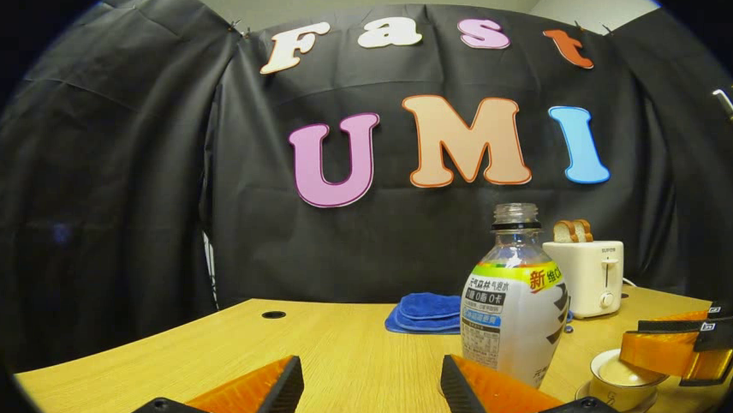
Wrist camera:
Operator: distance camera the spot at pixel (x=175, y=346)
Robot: About 31.6 centimetres.
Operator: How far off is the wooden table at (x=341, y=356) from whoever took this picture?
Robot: About 33.5 centimetres.
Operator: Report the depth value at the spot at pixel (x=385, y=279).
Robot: About 71.8 centimetres.
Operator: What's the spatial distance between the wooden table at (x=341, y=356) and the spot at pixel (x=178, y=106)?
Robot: About 100.5 centimetres.
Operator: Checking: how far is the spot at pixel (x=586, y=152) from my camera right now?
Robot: About 68.4 centimetres.
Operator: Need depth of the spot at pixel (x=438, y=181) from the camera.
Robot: About 73.6 centimetres.
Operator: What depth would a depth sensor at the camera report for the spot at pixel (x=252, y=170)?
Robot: About 81.3 centimetres.
